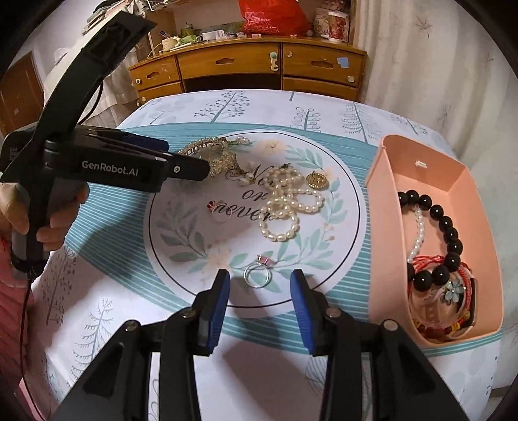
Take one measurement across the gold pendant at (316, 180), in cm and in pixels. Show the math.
Real size: about 2.3 cm
Edges: (305, 177), (329, 185)
Size in the image = sqrt((329 - 305)^2 + (185 - 177)^2) = 25 px
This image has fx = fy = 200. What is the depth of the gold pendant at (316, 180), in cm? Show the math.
Distance from the camera = focal length * real size / size in the image = 200 * 2.3 / 25 = 18.4 cm
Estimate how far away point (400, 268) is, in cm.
8.2
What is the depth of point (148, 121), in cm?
27.8
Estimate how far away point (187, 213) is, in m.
0.16
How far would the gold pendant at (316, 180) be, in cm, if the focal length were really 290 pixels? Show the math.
Distance from the camera = focal length * real size / size in the image = 290 * 2.3 / 25 = 26.7 cm
